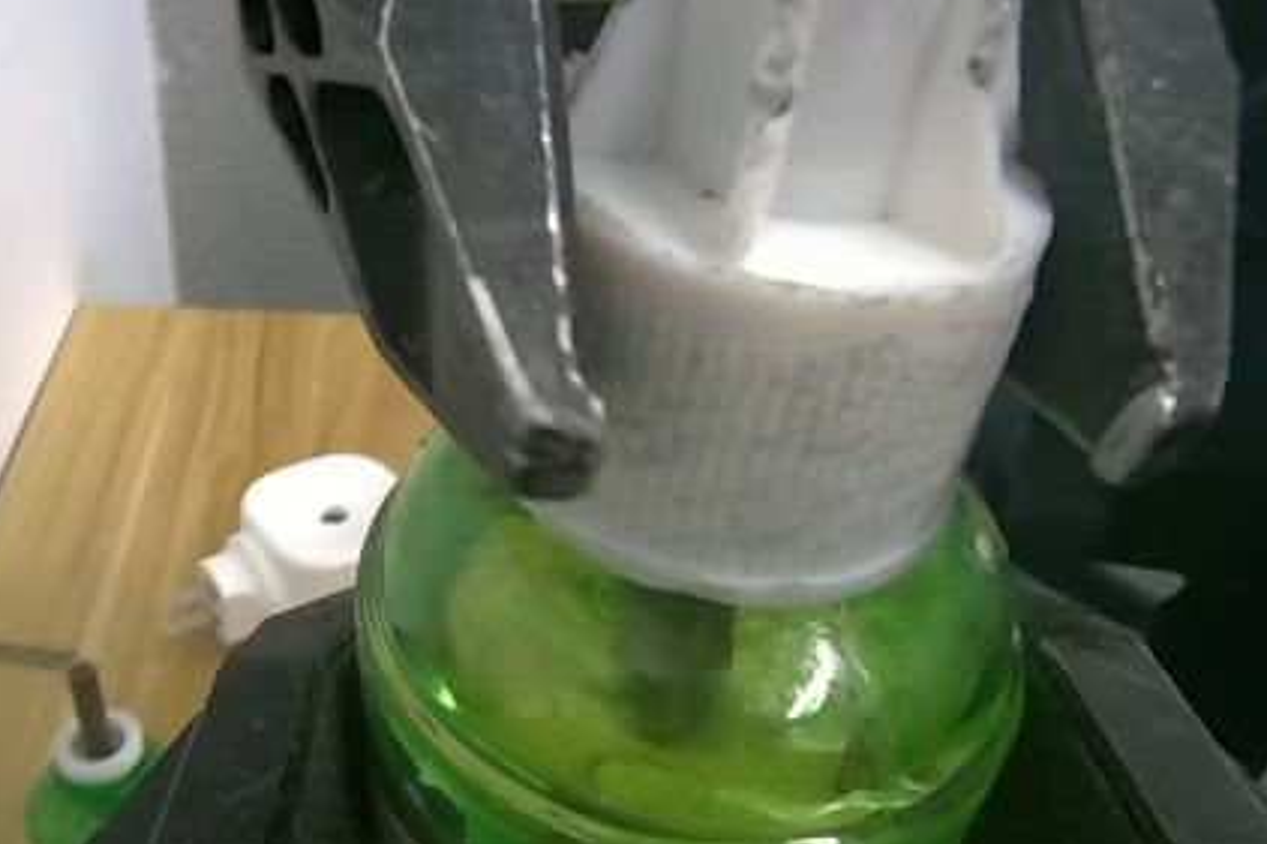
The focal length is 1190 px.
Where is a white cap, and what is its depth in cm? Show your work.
Position in the image: (809, 247)
Edge pixels: (576, 174), (1049, 220)
Size in the image = √((1049 − 576)² + (220 − 174)²) = 475 px
Real size ≈ 2.2 cm
Distance = focal length × real size ÷ size in the image = 1190 × 2.2 ÷ 475 = 5.5 cm
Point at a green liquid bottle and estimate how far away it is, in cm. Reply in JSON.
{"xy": [677, 818], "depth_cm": 6.3}
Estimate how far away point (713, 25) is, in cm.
5.3
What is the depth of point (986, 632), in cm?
6.9
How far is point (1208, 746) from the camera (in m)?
0.067
